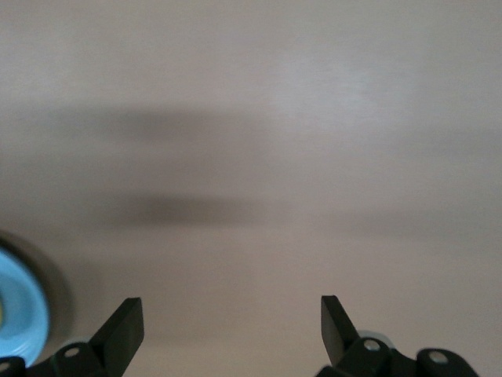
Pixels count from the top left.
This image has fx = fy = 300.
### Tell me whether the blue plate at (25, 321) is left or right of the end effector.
left

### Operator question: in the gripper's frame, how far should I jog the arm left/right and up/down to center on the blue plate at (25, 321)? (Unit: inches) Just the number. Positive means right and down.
-10.0, 4.5

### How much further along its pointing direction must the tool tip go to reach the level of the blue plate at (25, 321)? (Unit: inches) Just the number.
7.0

